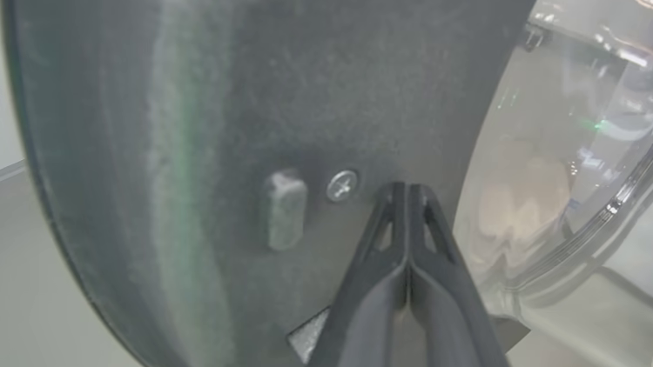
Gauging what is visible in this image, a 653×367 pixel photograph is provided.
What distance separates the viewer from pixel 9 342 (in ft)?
1.908

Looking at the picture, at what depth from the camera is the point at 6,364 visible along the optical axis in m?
0.563

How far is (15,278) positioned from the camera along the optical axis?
0.638 meters

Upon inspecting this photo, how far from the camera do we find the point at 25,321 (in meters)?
0.598

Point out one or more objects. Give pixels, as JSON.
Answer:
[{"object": "washing machine door", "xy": [249, 39]}, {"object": "screw", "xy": [342, 184]}]

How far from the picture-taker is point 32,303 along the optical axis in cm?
61.5
